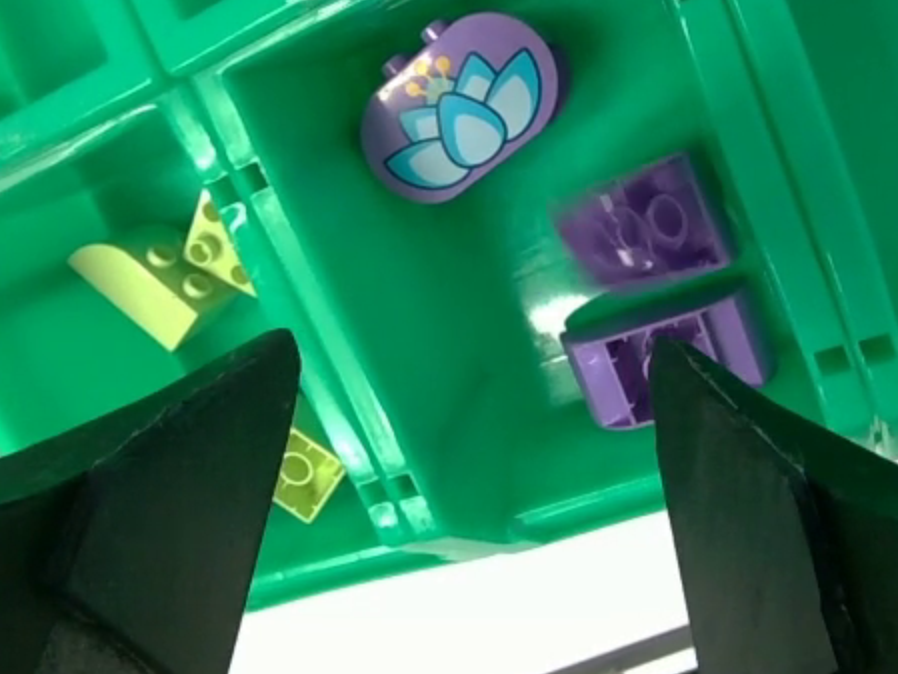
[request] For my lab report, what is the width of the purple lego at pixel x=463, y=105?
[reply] 38 mm
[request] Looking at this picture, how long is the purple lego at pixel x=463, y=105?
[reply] 61 mm
